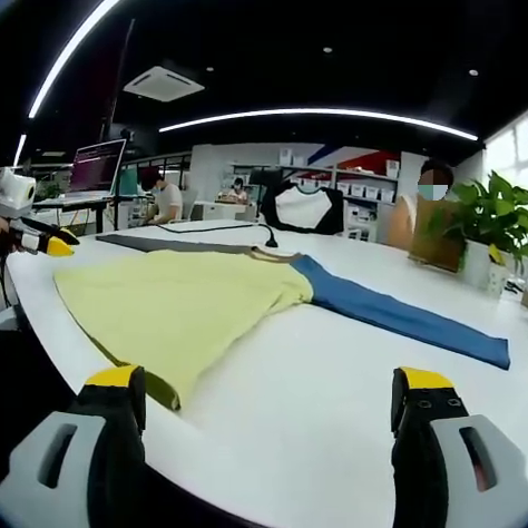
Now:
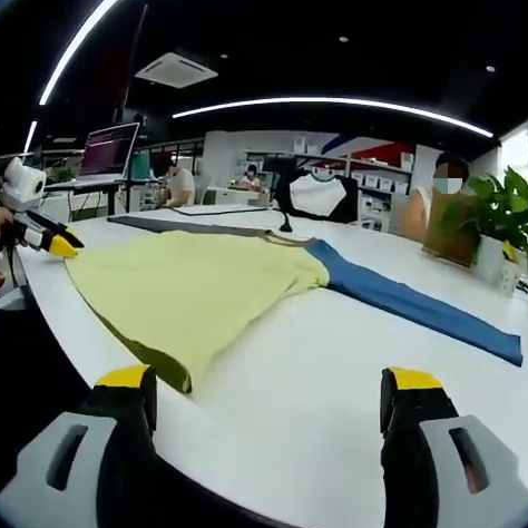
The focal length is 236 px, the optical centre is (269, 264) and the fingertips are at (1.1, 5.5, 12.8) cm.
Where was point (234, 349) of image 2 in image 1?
[221, 367]
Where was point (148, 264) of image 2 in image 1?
[136, 284]
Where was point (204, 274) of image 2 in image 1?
[190, 294]
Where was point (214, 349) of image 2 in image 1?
[201, 367]
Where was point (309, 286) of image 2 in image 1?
[292, 303]
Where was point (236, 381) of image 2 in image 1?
[225, 398]
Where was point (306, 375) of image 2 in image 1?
[290, 391]
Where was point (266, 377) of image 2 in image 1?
[251, 393]
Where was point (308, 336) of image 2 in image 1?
[291, 353]
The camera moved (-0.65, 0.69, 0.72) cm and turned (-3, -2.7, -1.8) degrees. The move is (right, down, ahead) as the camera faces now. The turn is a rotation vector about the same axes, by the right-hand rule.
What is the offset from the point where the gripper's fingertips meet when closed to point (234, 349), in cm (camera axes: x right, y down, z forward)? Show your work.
Match in image 1: (221, 367)
Lens distortion: small
Without the rotation = (221, 367) rotated by (3, 2.7, 1.8) degrees = (230, 350)
Parallax in x = 230 - 234 = -4 px, too small to triangulate
Depth ≈ 16.9 cm
Right of the camera ≈ -2.6 cm
Down from the camera ≈ 6.5 cm
From the fingertips = (right, down, depth) - fingertips = (-2.6, 6.5, 16.9) - (1.1, 5.5, 12.8) = (-3.7, 1.0, 4.1) cm
Between the fingers? no
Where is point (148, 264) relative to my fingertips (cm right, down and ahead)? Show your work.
Match in image 1: (136, 284)
Lens distortion: too large to triangulate
Depth ≈ 29.6 cm
Right of the camera ≈ -16.7 cm
Down from the camera ≈ 0.0 cm
From the fingertips = (right, down, depth) - fingertips = (-16.7, 0.0, 29.6) - (1.1, 5.5, 12.8) = (-17.8, -5.5, 16.8) cm
Between the fingers? no
